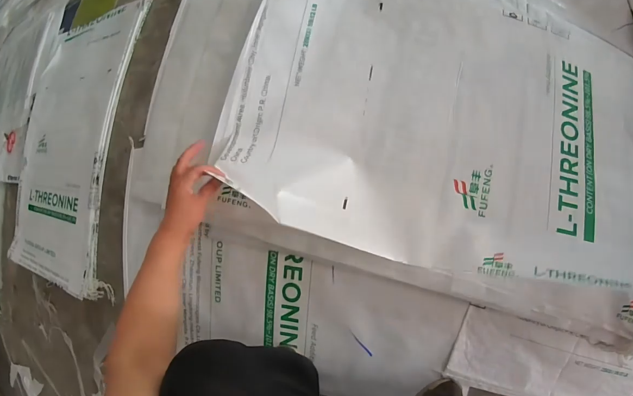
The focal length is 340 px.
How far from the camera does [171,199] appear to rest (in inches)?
19.57

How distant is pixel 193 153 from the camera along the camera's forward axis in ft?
1.71

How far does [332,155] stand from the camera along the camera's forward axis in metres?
0.59

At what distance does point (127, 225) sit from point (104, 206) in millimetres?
117

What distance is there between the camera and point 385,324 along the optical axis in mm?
584

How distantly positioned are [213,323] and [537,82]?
2.743 feet

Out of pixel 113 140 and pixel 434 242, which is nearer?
pixel 434 242

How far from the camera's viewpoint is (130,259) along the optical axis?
2.404 ft

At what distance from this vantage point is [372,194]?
1.865 feet

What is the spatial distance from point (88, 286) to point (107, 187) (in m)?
0.28

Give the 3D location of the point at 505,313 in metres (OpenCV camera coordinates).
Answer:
(0.359, 0.204, 0.532)

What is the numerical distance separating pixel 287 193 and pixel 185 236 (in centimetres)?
17.8

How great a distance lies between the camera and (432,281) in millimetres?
535

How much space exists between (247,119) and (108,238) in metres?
0.51

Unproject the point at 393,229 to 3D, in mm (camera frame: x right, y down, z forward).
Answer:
(129, 51, 553)

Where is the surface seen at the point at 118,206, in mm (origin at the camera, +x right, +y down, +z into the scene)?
(-512, 0, 765)

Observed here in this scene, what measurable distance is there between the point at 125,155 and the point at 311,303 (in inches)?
23.91

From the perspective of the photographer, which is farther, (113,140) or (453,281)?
(113,140)

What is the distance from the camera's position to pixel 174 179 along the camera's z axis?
1.671 ft

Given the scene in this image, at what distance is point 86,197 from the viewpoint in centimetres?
77.4
